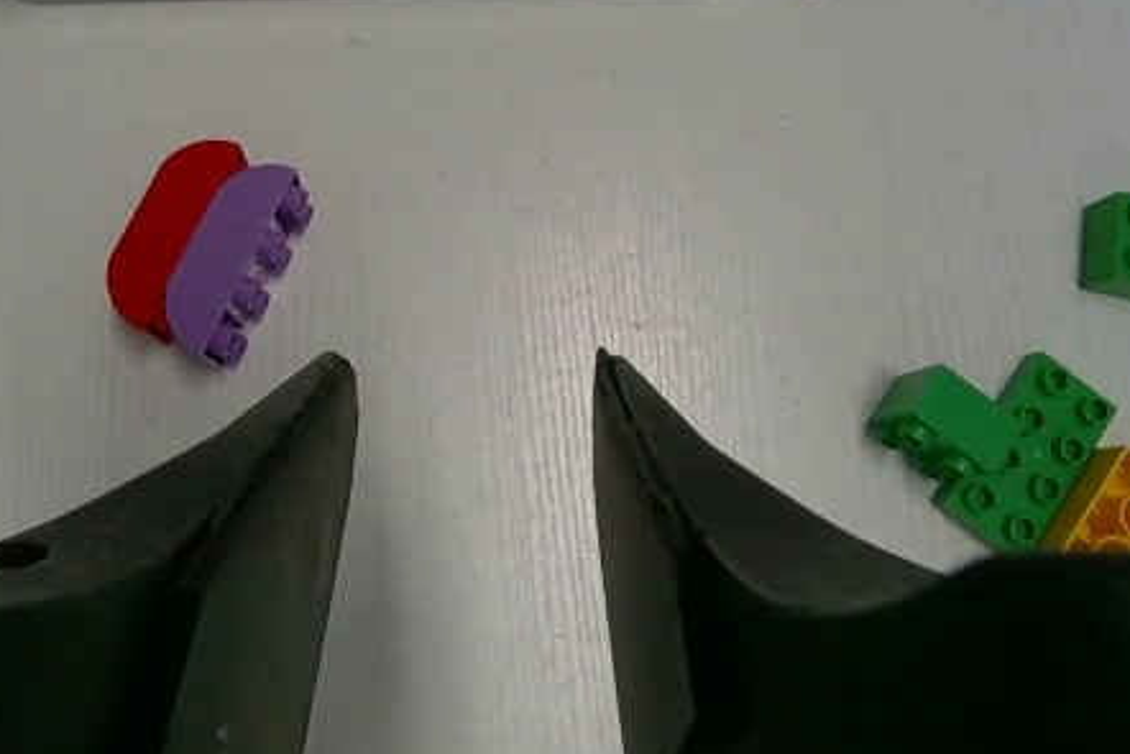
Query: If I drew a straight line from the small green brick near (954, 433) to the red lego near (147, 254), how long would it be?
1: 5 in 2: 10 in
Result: 2
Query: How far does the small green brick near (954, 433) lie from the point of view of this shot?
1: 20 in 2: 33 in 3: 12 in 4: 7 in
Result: 3
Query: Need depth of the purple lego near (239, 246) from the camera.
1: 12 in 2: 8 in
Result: 1
